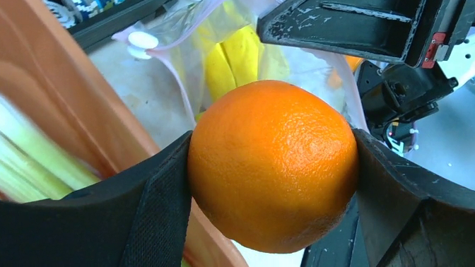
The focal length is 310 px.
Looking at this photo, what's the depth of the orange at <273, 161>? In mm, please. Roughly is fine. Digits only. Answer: 106
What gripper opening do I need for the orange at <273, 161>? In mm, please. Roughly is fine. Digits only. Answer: 66
